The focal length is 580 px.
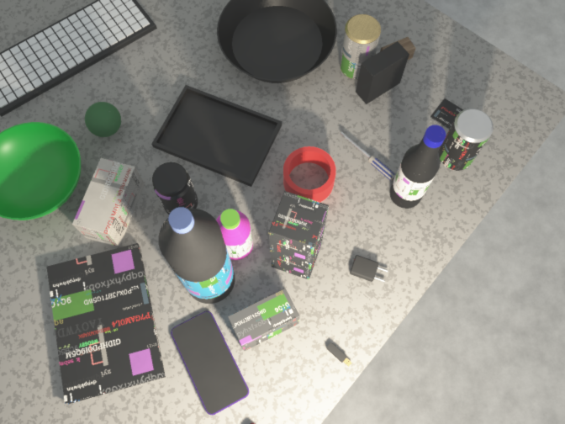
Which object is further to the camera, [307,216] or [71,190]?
[71,190]

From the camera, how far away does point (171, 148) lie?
109.9 cm

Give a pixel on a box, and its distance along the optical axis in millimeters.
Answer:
(382, 72), 1067 millimeters

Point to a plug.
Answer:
(338, 354)

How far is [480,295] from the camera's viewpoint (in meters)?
1.786

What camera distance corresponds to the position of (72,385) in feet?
3.098

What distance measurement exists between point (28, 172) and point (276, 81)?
501 millimetres

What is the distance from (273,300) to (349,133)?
378 millimetres

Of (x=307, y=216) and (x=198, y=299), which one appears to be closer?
(x=307, y=216)

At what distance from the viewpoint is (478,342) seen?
1735 millimetres

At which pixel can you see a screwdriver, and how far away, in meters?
[372, 160], 1.088 meters

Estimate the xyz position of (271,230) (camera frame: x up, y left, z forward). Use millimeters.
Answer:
(-26, 15, 850)

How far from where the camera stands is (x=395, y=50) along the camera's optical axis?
1.076 meters

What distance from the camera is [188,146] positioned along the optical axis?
111.3 centimetres

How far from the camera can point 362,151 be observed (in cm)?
109.9

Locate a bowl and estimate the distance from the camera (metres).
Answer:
[27, 171], 1.095 metres

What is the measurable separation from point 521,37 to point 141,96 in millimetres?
1560

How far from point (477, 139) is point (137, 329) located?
65.7 cm

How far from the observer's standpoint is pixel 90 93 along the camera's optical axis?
3.804ft

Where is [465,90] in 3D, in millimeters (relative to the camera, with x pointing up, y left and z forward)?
(242, -364, 1158)

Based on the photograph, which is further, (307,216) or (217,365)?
(217,365)
